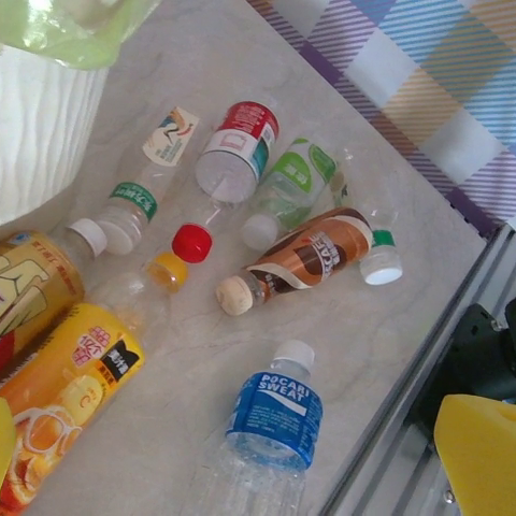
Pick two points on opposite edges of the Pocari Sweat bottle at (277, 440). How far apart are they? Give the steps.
Physical span ≈ 5.9 cm
Endpoints: (229, 423), (313, 454)
Span in the image = √((313 − 229)² + (454 − 423)²) = 90 px
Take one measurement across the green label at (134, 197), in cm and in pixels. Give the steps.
Physical span ≈ 3.7 cm
Endpoints: (116, 186), (156, 210)
Span in the image = √((156 − 116)² + (210 − 186)²) = 47 px
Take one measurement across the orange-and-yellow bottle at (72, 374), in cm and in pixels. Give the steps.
Physical span ≈ 5.2 cm
Endpoints: (40, 348), (106, 402)
Span in the image = √((106 − 40)² + (402 − 348)²) = 85 px
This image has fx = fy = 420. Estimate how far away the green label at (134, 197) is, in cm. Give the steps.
Distance from the camera = focal length × physical span ÷ span in the image = 420 × 3.7 ÷ 47 = 33.1 cm
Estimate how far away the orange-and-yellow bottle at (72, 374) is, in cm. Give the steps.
Distance from the camera = focal length × physical span ÷ span in the image = 420 × 5.2 ÷ 85 = 25.7 cm
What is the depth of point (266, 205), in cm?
40.3
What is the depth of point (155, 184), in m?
0.359
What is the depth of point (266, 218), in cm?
39.4
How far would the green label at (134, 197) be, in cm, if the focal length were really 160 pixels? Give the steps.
Distance from the camera = focal length × physical span ÷ span in the image = 160 × 3.7 ÷ 47 = 12.6 cm
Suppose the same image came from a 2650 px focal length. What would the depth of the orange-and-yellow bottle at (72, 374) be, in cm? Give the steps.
Distance from the camera = focal length × physical span ÷ span in the image = 2650 × 5.2 ÷ 85 = 162.1 cm
